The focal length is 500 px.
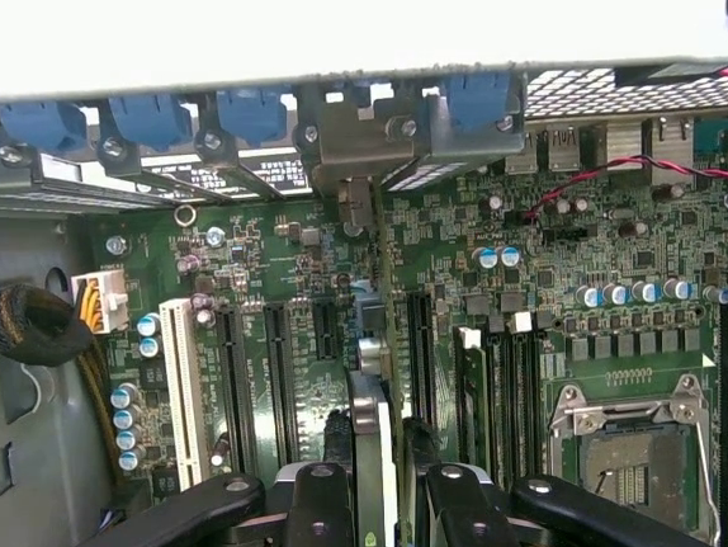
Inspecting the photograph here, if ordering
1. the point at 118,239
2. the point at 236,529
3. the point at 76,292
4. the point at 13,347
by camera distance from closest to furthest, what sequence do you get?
1. the point at 236,529
2. the point at 13,347
3. the point at 76,292
4. the point at 118,239

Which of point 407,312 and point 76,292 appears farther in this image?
point 407,312

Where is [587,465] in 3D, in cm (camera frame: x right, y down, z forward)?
(10.3, 8.8, 23.0)

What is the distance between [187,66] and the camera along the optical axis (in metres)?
0.06

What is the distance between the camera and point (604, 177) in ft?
0.72

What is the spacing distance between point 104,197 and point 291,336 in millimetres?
96

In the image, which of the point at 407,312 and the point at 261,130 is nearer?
the point at 261,130

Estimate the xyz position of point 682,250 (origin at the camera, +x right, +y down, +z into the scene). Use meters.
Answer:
(0.144, -0.010, 0.227)

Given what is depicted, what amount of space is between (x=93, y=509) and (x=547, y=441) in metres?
0.20

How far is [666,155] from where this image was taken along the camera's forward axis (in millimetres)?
192

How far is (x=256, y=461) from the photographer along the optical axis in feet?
0.72

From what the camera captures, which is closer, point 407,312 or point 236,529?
point 236,529

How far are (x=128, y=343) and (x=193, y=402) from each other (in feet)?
0.13

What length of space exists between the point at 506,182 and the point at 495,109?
12.6 centimetres

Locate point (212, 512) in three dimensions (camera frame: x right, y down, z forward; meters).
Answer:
(-0.027, 0.043, 0.088)

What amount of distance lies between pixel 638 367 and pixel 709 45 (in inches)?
7.64

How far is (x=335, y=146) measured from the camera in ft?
0.34

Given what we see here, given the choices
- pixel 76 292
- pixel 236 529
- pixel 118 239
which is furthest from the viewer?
pixel 118 239

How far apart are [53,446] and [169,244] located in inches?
3.48

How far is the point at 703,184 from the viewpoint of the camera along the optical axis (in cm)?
22.4

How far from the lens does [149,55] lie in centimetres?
6.2

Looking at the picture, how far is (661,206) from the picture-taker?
0.22m

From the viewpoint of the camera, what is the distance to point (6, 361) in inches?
6.27
